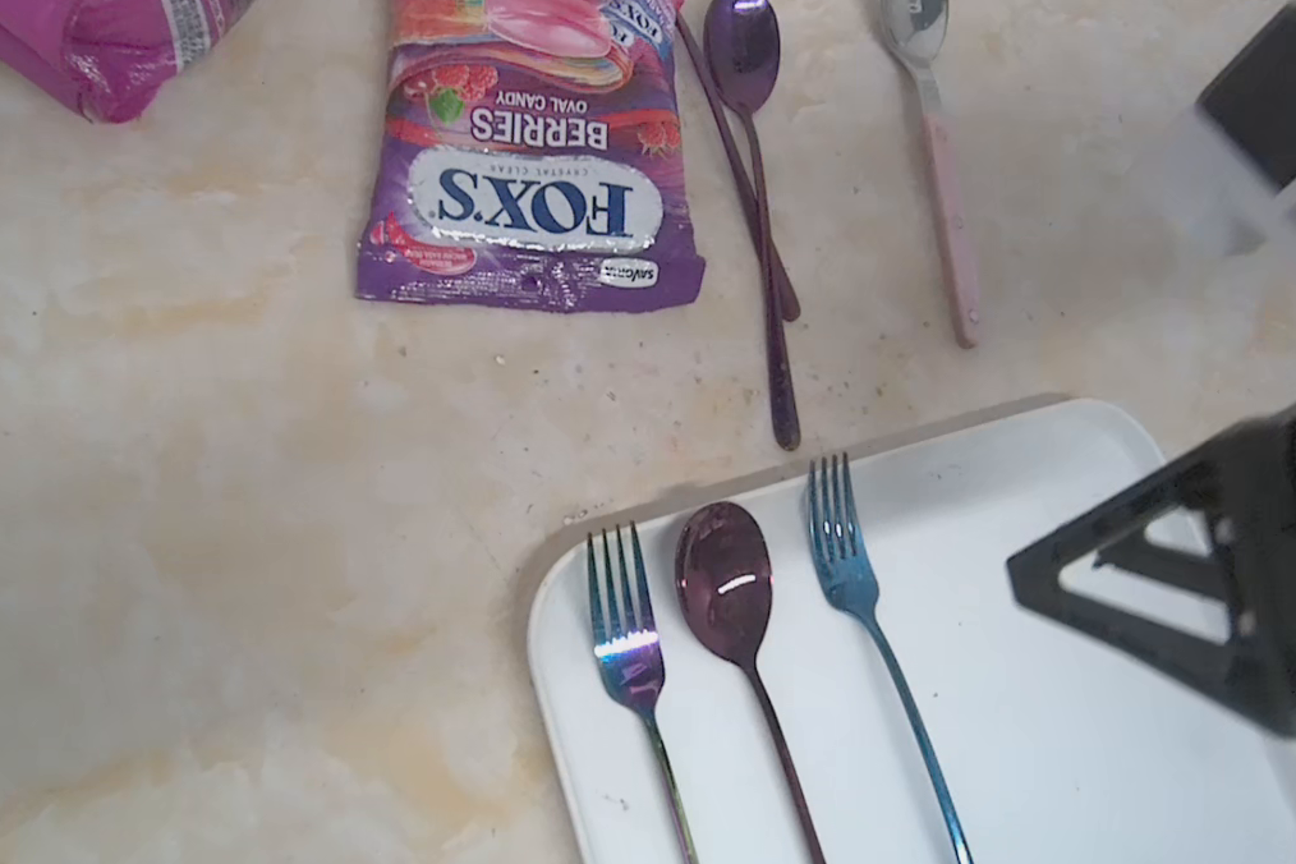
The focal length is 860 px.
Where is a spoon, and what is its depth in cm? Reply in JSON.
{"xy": [724, 556], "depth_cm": 29.8}
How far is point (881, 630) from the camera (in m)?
0.324
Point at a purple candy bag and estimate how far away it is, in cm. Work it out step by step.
Pixel: (528, 205)
Endpoints: (386, 112), (680, 138)
Size in pixels = √((680 - 386)² + (138 - 112)²) = 295 px
True size ≈ 11.3 cm
Depth = focal length · true size / size in pixels = 860 · 11.3 / 295 = 32.9 cm
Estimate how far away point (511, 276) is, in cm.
31.3
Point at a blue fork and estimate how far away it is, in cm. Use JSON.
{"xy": [835, 541], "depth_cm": 33.0}
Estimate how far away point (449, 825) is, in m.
0.267
